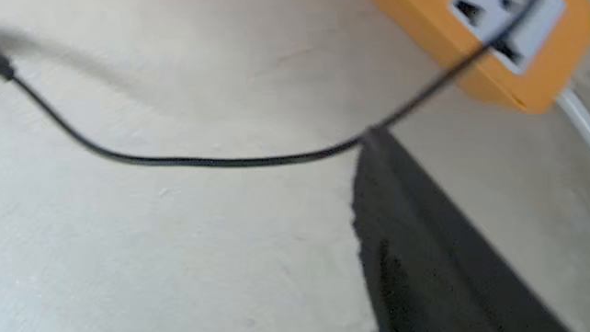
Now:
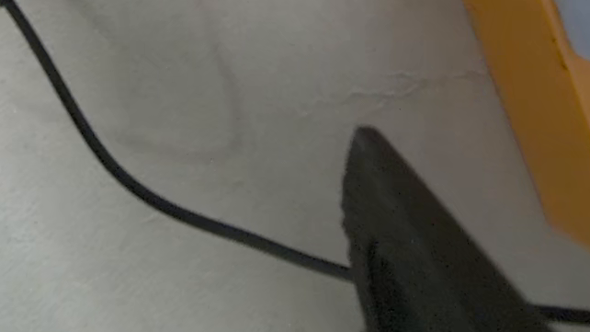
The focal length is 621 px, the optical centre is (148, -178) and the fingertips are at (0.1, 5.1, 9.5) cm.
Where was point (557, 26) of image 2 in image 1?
out of view
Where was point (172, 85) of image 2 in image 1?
[147, 96]
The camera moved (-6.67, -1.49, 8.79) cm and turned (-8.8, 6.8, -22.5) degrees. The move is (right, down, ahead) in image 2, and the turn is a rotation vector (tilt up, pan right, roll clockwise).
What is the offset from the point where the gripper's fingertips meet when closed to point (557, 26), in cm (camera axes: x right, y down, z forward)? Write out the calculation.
Same point in image 1: out of view, so can't triangulate
Depth by eye ≈ 16.0 cm
Right of the camera ≈ 10.6 cm
Down from the camera ≈ 4.9 cm
From the fingertips = (right, down, depth) − fingertips = (10.6, 4.9, 16.0) − (0.1, 5.1, 9.5) = (10.5, -0.2, 6.5) cm
If I closed now, would that point be between the fingertips? no
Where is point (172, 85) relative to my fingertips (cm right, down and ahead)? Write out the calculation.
Same point in image 1: (147, 96)
Lens distortion: small
Corrected for the turn = (147, 96) rotated by (8.8, -6.8, 22.5) degrees = (-7, -40)
Shift in x = -7 − 172 = -179 px
Pixels from centre = -7 − 148 = -155 px
Depth = (focal length × move right − pixels from centre × move ahead) ÷ shift = (621 × (-6.67) − (-155) × 8.79) ÷ (-179) = (-4142.07 − (-1362.45)) ÷ (-179) = -2779.62 ÷ (-179) = 15.5 cm
Right of the camera ≈ 0.6 cm
Down from the camera ≈ 6.1 cm
From the fingertips = (right, down, depth) − fingertips = (0.6, 6.1, 15.5) − (0.1, 5.1, 9.5) = (0.5, 1.0, 6.0) cm
If I closed now, would that point be between the fingertips? no
